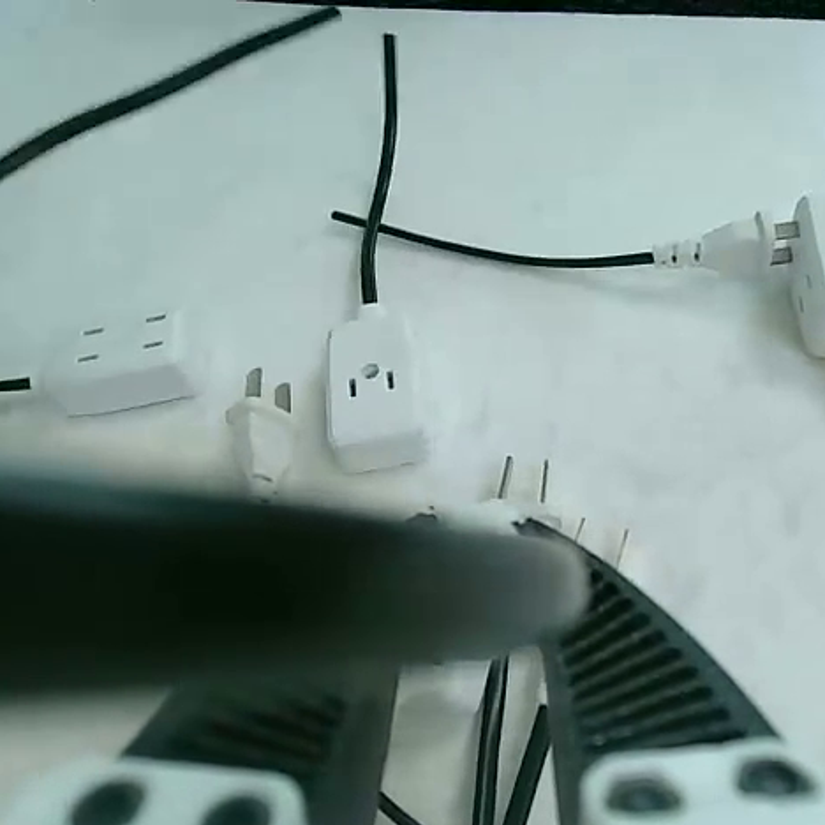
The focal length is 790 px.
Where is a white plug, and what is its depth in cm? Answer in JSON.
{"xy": [378, 431], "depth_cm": 23.7}
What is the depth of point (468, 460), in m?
0.248
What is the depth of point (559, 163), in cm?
32.5
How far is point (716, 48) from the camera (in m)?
0.361
